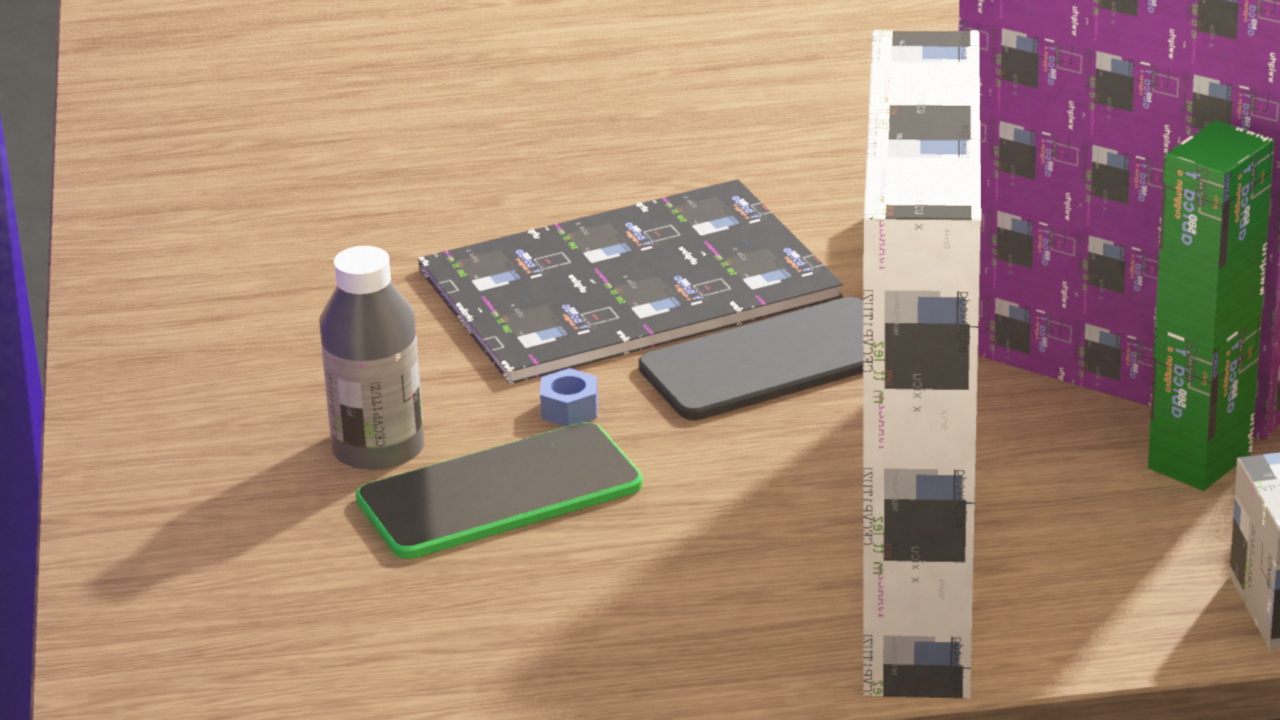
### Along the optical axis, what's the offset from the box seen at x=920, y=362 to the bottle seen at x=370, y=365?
The gap is 0.27 metres.

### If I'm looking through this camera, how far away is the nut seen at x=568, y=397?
The nut seen at x=568, y=397 sits about 1.94 metres away.

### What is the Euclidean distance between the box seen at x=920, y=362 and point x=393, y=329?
Estimated: 0.38 metres.

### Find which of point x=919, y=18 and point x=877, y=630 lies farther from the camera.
Point x=919, y=18 is farther.

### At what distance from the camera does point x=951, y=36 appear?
Looks like 1.73 metres.

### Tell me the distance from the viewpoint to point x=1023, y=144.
Looks like 1.91 metres.

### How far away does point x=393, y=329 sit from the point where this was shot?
Around 1.88 metres.

